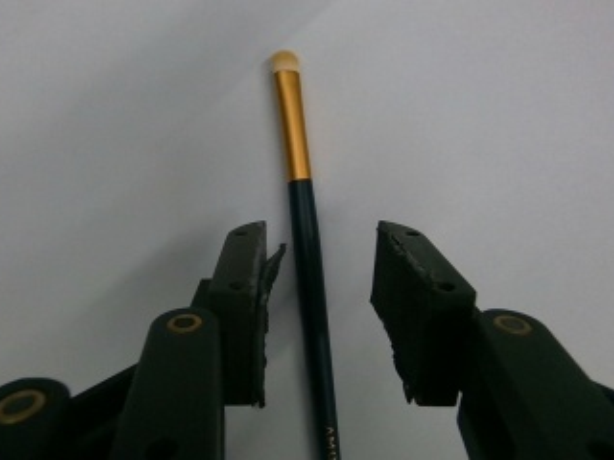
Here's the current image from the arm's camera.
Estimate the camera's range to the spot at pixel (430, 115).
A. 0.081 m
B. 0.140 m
B

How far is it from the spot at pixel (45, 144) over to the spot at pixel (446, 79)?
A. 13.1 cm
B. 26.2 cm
A

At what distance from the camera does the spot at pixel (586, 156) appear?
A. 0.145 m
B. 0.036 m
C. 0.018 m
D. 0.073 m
A

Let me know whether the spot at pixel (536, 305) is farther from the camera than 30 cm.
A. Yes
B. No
B

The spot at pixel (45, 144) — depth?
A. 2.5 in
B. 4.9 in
B

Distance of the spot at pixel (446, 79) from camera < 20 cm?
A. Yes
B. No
A

